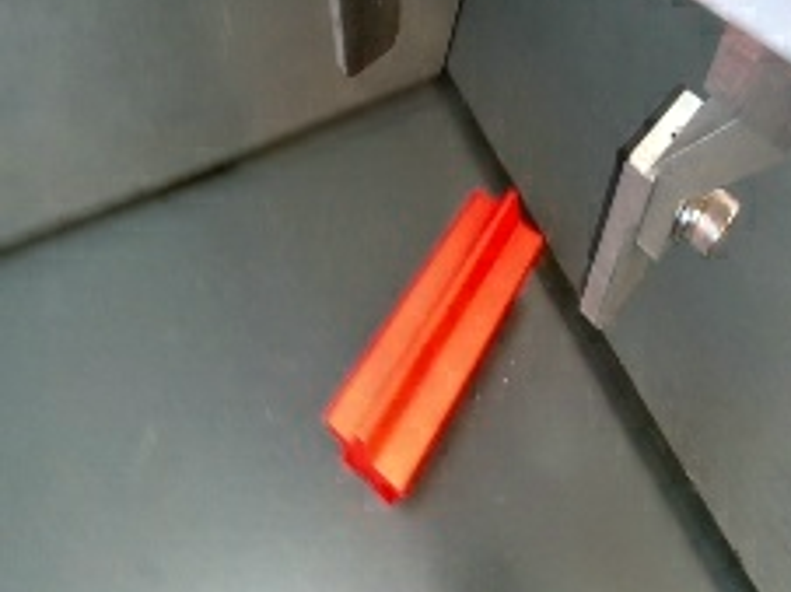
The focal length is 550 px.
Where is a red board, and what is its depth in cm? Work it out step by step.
Position in the image: (390, 415)
Edges: (392, 312), (477, 361)
Size in pixels = √((477 − 392)² + (361 − 312)²) = 98 px
Actual size ≈ 3.5 cm
Distance = focal length × actual size / size in pixels = 550 × 3.5 / 98 = 19.6 cm
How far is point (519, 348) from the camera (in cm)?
23.4
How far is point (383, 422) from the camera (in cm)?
18.8
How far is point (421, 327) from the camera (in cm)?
20.7
